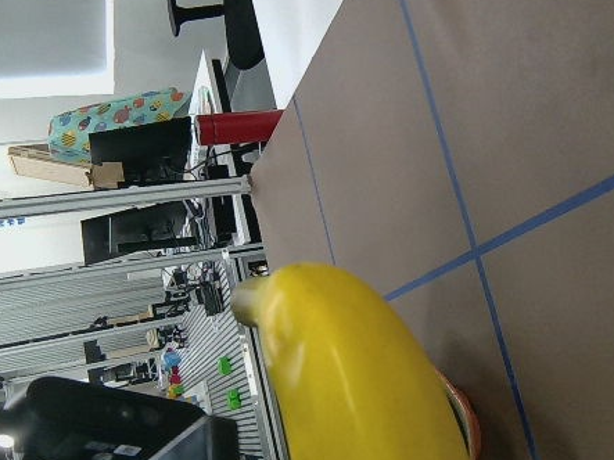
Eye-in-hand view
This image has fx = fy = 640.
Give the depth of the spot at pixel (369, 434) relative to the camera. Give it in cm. 13.6 cm
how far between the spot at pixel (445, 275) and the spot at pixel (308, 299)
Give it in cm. 58.5 cm
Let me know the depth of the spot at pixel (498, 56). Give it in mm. 584 mm
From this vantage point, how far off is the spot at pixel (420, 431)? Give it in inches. 5.4 in
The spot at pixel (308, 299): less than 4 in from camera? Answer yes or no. no
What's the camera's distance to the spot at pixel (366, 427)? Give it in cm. 13.7 cm
